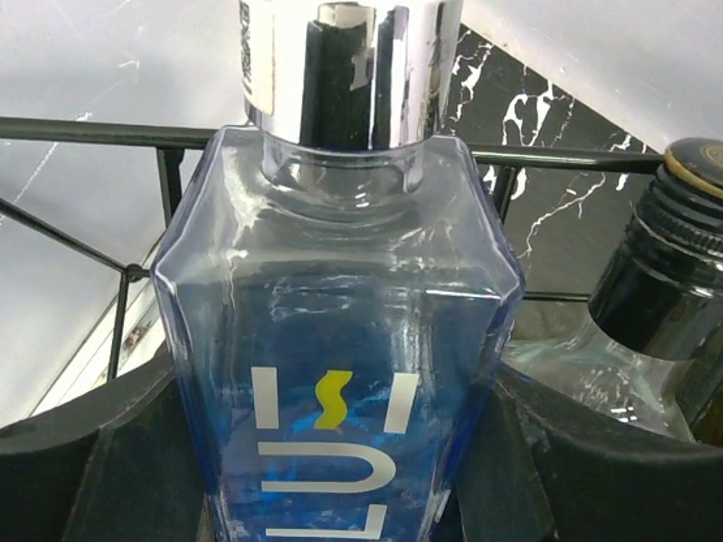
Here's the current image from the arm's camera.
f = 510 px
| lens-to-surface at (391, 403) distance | 9.3 cm |
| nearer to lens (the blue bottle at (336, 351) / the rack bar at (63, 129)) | the blue bottle |
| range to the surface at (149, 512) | 8.6 cm |
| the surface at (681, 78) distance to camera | 29.6 cm |
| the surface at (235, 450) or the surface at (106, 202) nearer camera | the surface at (235, 450) |
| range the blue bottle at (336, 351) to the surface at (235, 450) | 3.5 cm |
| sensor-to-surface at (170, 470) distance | 9.6 cm |
